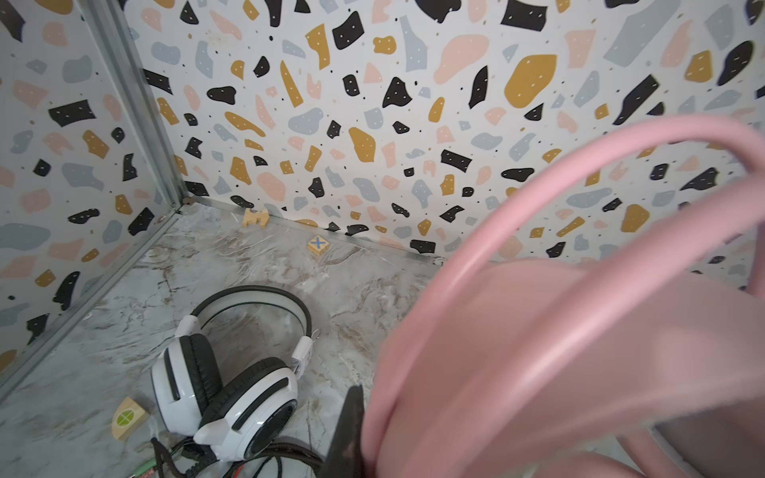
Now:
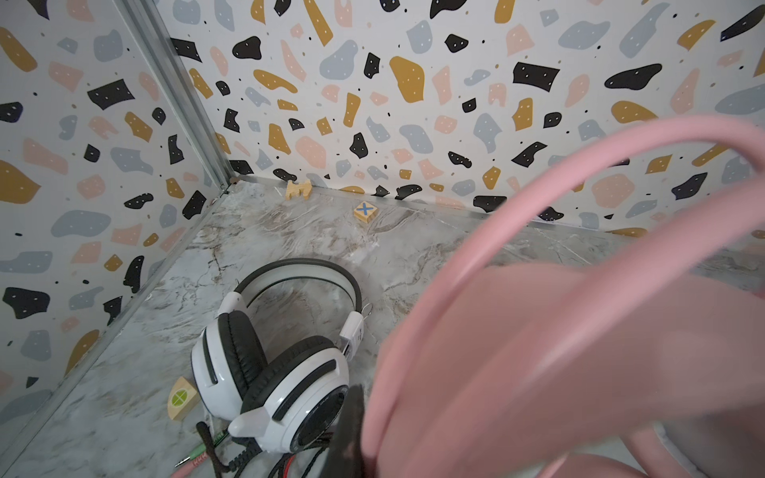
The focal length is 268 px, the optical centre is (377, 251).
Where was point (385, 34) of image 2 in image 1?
[347, 110]
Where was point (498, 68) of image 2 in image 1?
[430, 150]
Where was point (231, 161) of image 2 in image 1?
[187, 182]
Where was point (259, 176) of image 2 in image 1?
[215, 199]
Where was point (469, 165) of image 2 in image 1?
[407, 215]
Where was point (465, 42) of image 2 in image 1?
[407, 128]
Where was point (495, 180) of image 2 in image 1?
[427, 229]
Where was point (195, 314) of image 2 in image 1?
[142, 334]
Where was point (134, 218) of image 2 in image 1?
[76, 232]
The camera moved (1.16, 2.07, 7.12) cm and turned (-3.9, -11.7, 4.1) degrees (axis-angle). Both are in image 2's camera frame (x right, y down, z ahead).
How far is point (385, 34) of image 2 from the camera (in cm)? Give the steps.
In image 1: (347, 110)
Lens distortion: small, but non-square pixels can throw off triangulation
Depth ≈ 34.0 cm
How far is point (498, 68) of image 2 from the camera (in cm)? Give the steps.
In image 1: (430, 150)
Lens distortion: small, but non-square pixels can throw off triangulation
Depth ≈ 34.1 cm
